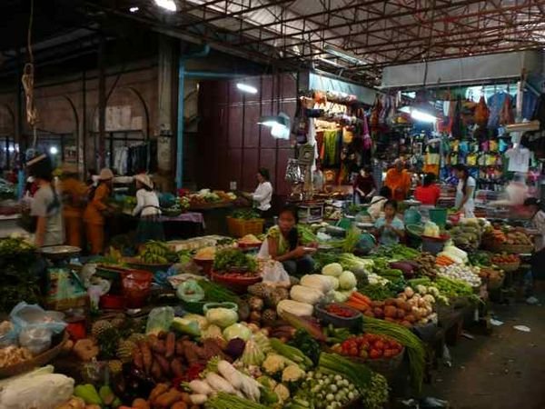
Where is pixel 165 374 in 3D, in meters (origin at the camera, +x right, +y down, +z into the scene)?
(-0.64, 1.03, 2.71)

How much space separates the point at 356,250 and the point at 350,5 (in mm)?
5309

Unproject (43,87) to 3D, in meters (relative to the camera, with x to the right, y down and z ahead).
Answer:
(-8.79, -4.47, 17.25)

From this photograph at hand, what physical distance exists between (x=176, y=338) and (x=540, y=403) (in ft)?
11.4

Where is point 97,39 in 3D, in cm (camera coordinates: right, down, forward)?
(-475, -448, 1222)

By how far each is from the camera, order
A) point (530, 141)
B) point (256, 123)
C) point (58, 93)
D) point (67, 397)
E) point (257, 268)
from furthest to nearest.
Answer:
point (58, 93) → point (256, 123) → point (530, 141) → point (257, 268) → point (67, 397)

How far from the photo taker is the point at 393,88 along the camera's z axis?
416 inches

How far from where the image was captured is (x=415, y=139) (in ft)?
45.3

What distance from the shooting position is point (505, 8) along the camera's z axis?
8.48 metres

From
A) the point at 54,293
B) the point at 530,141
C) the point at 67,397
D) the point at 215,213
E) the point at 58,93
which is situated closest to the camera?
the point at 67,397

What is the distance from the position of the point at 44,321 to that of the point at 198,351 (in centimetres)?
104

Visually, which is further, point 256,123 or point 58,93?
point 58,93

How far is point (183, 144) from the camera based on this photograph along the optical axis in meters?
13.7

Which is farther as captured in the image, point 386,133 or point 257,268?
point 386,133

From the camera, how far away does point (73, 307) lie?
353 centimetres

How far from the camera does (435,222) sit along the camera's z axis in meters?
7.52

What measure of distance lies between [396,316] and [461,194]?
5.78 metres

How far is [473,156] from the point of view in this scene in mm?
12977

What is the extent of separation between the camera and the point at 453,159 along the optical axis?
1333 cm

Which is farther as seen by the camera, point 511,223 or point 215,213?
point 215,213

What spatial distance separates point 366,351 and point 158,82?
33.3 ft

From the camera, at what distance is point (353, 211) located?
880 centimetres

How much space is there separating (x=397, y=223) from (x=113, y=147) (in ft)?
34.1
